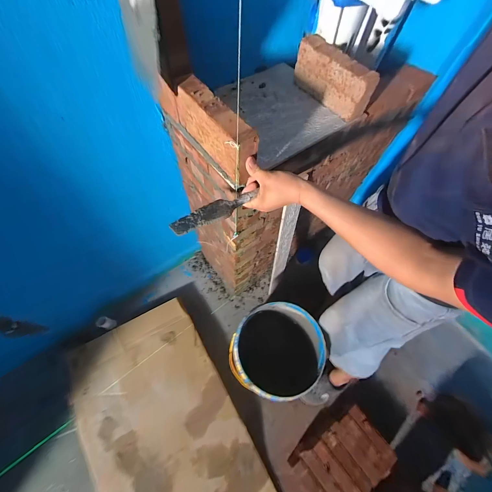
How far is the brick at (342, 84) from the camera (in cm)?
60.7
